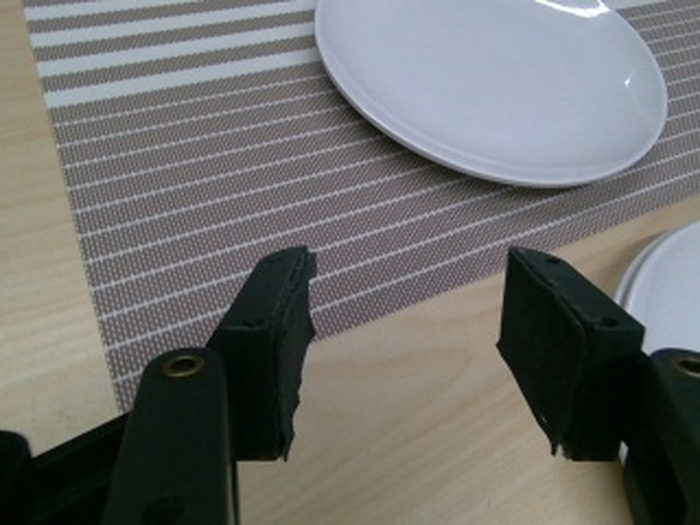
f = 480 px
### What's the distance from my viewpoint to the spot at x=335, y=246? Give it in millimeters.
~208 millimeters.

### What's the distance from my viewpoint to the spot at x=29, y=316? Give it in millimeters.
~179 millimeters.

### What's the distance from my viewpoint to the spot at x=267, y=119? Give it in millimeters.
~239 millimeters.

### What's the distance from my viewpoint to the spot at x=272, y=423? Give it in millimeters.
~76 millimeters.

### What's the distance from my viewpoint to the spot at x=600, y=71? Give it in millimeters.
~284 millimeters.

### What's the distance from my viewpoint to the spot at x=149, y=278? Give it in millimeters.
~191 millimeters.

